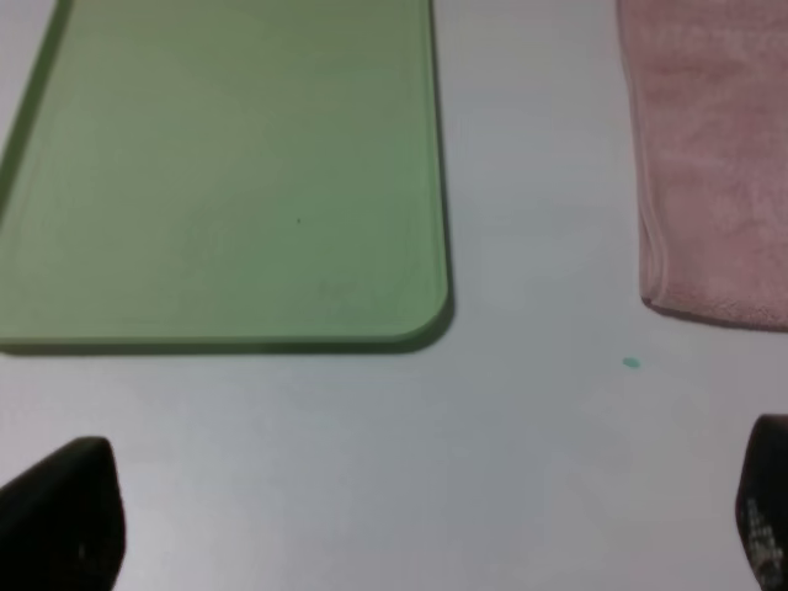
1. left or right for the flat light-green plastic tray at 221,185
Left.
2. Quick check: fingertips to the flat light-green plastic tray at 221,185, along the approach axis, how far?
13.7 in.
